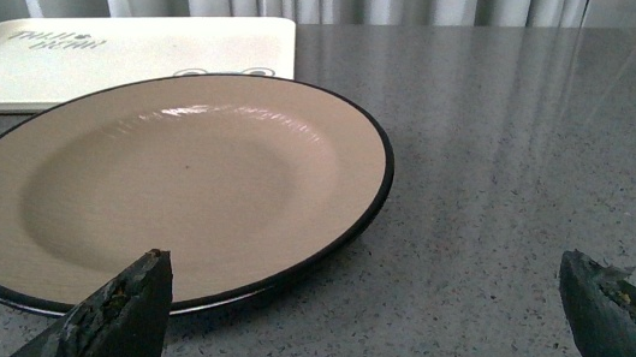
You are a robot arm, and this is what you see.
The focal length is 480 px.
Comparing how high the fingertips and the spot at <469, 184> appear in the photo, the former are lower.
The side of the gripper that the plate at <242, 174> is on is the left.
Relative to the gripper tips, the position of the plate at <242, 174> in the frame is higher.
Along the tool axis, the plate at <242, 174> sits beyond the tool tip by 18 centimetres.
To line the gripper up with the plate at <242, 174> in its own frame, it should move 6 centimetres to the left and 9 centimetres down.
